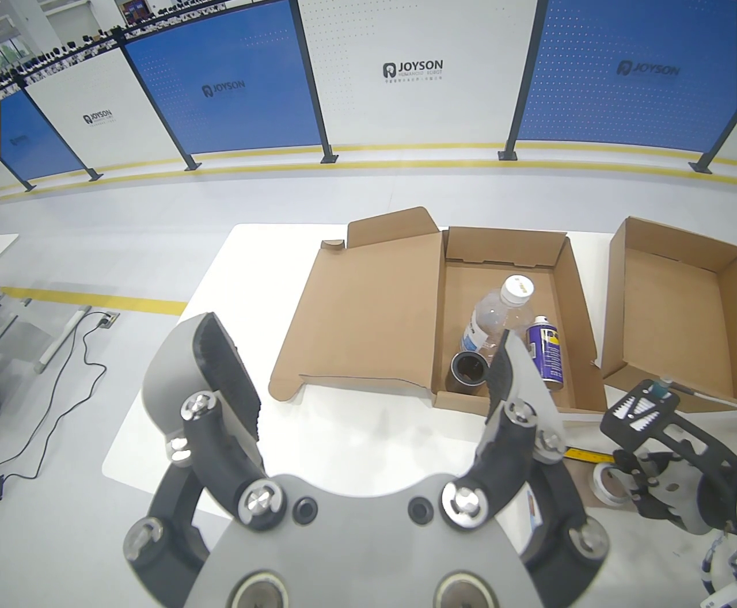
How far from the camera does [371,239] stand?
0.569m

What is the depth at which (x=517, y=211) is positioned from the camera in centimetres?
175.7

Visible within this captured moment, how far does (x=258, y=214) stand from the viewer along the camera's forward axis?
209.4 centimetres

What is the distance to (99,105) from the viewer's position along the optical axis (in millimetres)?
2328

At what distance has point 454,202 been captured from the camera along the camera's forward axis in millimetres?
1872

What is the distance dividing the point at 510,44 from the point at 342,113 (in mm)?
1217

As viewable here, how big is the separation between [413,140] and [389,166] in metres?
0.295

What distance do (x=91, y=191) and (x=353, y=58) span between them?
314.7cm

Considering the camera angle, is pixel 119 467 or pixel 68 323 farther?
pixel 68 323

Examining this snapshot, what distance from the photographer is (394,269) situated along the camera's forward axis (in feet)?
1.669

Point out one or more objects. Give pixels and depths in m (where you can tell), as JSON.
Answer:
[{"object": "black cylinder", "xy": [468, 373], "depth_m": 0.376}, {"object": "blue spray can", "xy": [547, 353], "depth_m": 0.389}, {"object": "clear plastic bottle", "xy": [495, 314]}]

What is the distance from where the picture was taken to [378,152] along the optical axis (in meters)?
2.319

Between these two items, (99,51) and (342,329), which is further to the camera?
(99,51)

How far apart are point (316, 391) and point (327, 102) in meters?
2.440

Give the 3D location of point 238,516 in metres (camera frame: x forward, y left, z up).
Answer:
(0.061, 0.029, -0.046)

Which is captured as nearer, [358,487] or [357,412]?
[358,487]

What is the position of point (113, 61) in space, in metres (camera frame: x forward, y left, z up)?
(1.980, 2.038, 2.077)

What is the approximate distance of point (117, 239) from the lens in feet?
7.166
